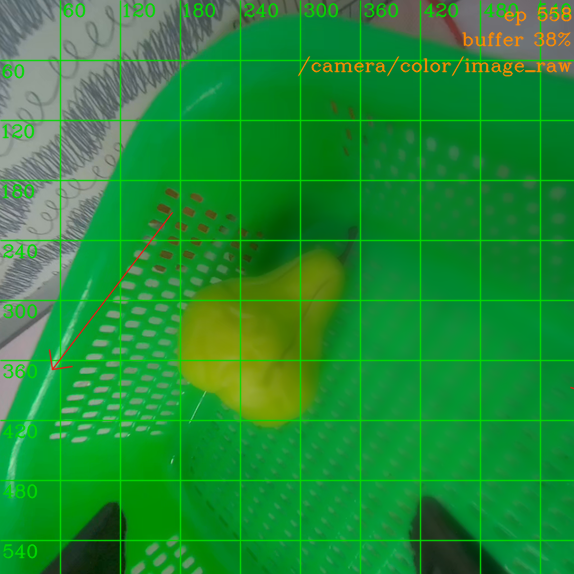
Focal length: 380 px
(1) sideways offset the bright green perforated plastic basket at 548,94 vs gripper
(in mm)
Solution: 67 mm right.
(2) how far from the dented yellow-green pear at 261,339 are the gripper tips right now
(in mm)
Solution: 75 mm.
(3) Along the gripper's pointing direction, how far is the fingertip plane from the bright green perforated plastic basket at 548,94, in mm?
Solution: 39 mm.
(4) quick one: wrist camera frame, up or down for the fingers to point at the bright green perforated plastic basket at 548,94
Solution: Up.
